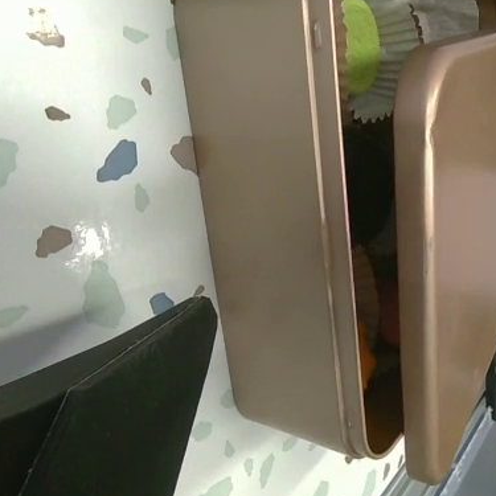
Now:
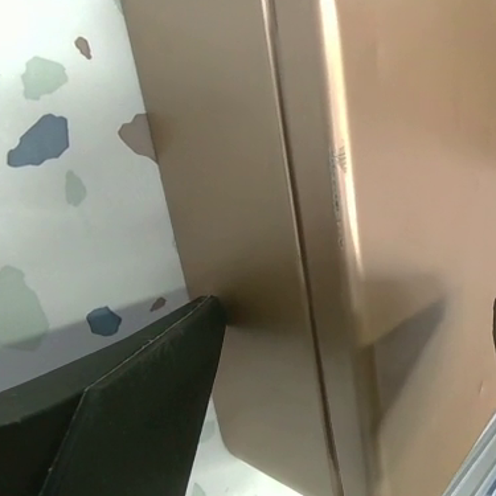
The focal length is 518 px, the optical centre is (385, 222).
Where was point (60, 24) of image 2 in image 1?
[130, 68]
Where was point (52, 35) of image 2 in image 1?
[125, 77]
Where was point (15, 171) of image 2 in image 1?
[102, 185]
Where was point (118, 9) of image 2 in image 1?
[169, 54]
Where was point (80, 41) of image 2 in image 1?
[144, 81]
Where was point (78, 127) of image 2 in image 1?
[144, 149]
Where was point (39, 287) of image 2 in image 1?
[117, 277]
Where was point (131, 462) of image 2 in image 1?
on the gripper
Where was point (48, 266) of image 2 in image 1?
[123, 260]
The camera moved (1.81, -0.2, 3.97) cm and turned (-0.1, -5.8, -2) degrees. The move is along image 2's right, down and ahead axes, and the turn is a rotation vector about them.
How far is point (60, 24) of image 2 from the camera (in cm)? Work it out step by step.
Match in image 1: (130, 68)
Lens distortion: too large to triangulate
Depth: about 12.0 cm
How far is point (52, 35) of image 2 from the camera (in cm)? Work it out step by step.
Match in image 1: (125, 77)
Lens distortion: too large to triangulate
Depth: about 11.9 cm
